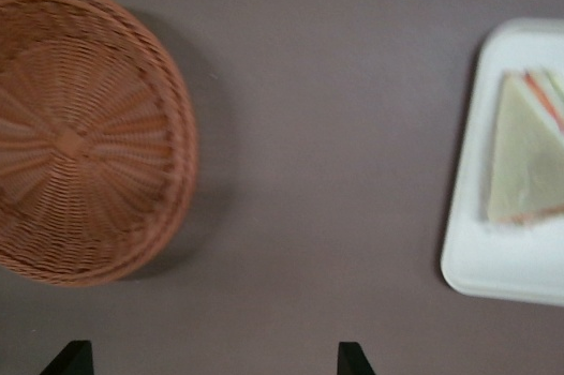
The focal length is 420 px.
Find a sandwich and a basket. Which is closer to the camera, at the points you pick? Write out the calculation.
Sandwich: pixel (540, 160), depth ≈ 39.2 cm
Basket: pixel (59, 131), depth ≈ 44.4 cm
Depths: 39.2 < 44.4
Answer: sandwich
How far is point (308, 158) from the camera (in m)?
0.430
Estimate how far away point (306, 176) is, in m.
0.434
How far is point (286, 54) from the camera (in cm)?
41.0
